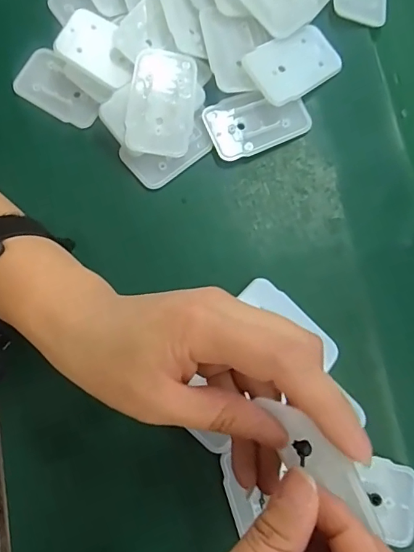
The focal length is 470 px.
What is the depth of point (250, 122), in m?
0.32
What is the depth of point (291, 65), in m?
0.32
